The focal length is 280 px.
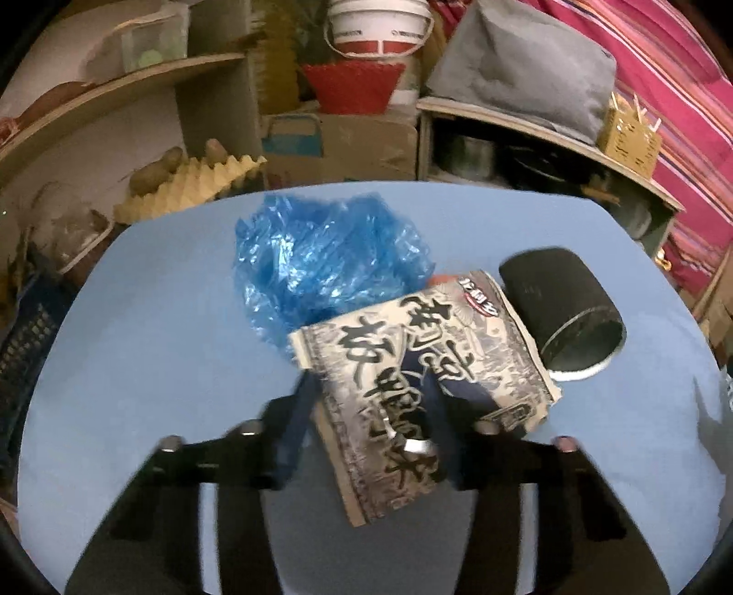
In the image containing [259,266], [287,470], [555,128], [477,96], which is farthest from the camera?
[477,96]

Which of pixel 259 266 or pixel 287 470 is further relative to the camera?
pixel 259 266

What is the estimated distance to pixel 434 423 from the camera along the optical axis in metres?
0.096

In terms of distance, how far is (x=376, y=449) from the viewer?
4.06 inches

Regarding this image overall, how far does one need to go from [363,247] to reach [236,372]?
0.101 m

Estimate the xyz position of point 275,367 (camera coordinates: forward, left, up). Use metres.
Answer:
(0.150, 0.052, -0.038)

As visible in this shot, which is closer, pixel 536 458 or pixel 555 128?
pixel 536 458

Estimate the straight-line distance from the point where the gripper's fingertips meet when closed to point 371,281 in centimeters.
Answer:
4.5

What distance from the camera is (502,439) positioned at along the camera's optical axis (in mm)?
68

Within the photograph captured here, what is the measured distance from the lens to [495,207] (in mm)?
274

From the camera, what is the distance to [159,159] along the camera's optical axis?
0.507m

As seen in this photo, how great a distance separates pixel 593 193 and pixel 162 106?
1.173 meters

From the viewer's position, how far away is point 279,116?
1.667 ft

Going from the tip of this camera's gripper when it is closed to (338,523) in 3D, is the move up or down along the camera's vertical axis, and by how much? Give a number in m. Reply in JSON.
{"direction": "down", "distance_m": 0.064}

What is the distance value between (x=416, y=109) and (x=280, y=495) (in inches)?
29.02

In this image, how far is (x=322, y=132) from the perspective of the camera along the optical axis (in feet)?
1.666

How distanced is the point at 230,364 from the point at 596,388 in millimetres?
233

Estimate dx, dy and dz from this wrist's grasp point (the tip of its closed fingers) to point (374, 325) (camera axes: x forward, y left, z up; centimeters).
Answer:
(0.0, -0.4, 2.3)

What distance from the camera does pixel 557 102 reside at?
434 millimetres

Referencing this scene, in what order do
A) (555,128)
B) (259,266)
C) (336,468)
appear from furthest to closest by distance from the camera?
1. (555,128)
2. (259,266)
3. (336,468)

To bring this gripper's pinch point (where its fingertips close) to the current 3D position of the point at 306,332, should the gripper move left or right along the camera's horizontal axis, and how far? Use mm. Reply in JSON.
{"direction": "left", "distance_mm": 28}

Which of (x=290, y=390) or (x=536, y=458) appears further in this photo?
(x=290, y=390)

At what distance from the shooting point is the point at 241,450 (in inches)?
2.51

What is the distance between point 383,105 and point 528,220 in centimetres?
47.4

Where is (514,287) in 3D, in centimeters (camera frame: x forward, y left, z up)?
(15.4, -8.9, 0.8)

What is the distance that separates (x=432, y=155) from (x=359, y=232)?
65.6 centimetres

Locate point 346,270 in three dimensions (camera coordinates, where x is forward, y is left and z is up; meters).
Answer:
(0.137, 0.010, 0.015)
